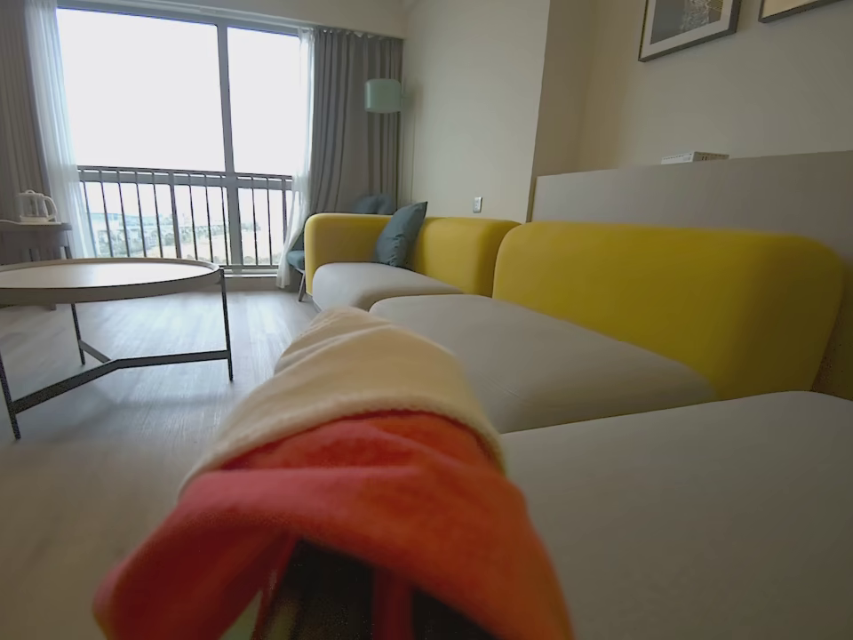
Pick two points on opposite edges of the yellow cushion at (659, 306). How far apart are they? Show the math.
Real size ~ 101.6 cm
Opposite edges: (494, 289), (831, 325)
Size in pixels = sqrt((831 - 494)**2 + (325 - 289)**2) = 339 px
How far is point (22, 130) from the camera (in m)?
2.747
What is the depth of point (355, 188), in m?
3.537
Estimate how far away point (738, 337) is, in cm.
91.0
